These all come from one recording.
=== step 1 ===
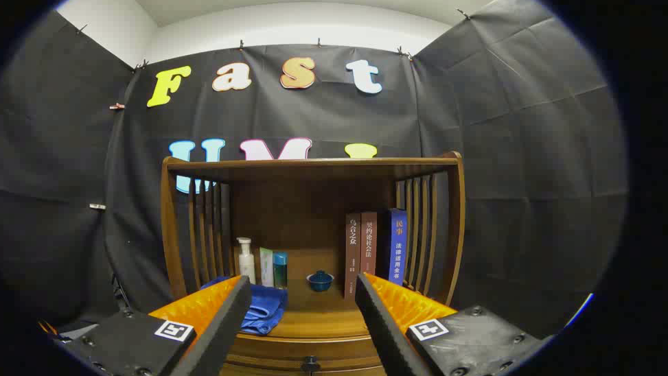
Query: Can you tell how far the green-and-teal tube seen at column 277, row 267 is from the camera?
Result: 55.3 centimetres
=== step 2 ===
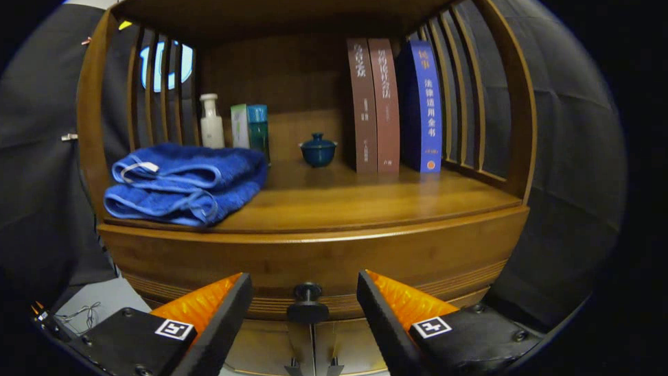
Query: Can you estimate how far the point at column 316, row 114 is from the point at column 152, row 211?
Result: 41.0 centimetres
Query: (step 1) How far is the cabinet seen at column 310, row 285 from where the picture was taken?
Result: 56.7 centimetres
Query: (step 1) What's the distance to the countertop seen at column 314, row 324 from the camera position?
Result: 39.6 centimetres
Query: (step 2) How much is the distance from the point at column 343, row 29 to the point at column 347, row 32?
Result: 1.8 centimetres
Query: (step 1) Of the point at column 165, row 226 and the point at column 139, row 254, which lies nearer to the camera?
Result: the point at column 165, row 226
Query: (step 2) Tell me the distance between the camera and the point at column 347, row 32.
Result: 41.6 centimetres
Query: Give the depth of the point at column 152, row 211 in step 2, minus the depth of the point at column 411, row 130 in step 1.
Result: -95.3 centimetres
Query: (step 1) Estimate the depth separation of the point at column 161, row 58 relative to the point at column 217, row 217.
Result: 42.4 centimetres
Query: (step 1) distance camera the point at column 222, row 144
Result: 96.7 centimetres
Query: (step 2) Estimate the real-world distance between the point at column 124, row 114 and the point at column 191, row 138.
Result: 68.8 centimetres
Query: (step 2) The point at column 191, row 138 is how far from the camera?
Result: 41.3 centimetres
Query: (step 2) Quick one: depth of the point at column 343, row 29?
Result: 40.1 centimetres
